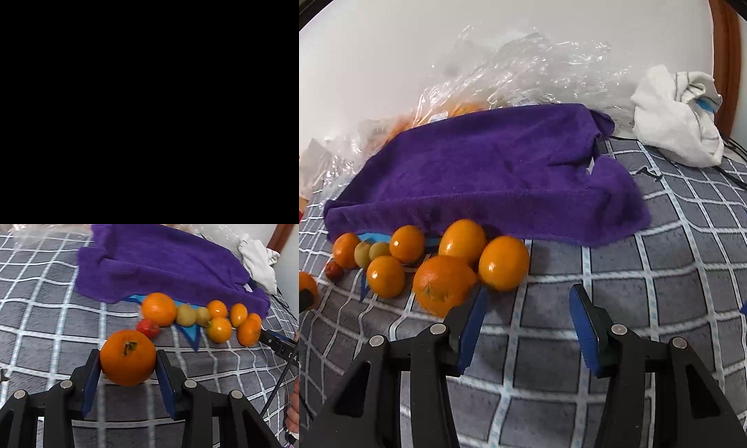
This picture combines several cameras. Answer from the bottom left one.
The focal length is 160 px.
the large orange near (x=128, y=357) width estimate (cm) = 4
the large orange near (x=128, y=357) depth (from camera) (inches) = 4
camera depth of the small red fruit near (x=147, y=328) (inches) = 6
